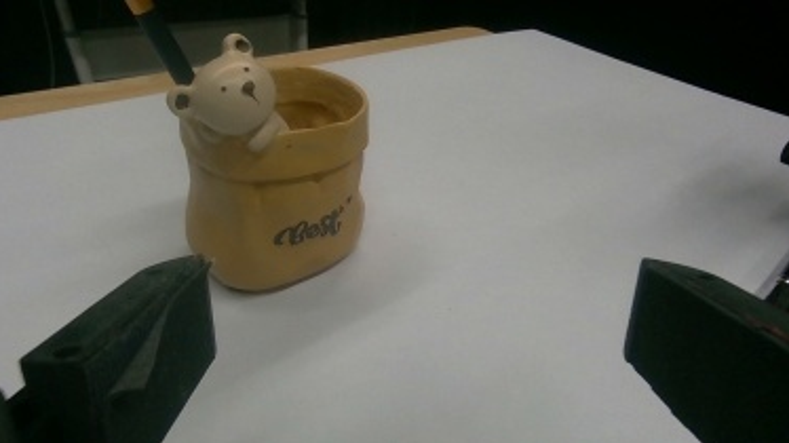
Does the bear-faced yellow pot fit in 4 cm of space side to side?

nope

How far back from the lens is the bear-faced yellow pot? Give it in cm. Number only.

17.4

